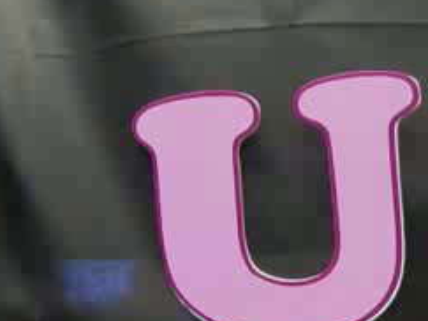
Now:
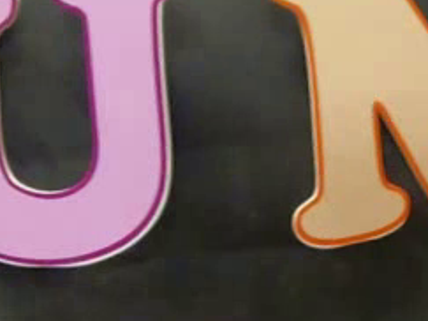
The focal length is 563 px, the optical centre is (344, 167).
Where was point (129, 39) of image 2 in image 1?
[368, 155]
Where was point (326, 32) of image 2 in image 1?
out of view
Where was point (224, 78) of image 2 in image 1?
out of view
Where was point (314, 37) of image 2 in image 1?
out of view
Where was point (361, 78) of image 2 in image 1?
out of view
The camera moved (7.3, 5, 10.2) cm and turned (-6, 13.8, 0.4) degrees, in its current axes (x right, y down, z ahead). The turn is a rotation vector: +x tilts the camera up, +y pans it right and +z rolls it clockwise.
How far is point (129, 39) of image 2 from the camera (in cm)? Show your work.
Match in image 1: (368, 155)
Lens distortion: too large to triangulate
Depth by eye ≈ 46.2 cm
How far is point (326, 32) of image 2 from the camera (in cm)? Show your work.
Match in image 1: out of view, so can't triangulate
Depth by eye ≈ 52.5 cm
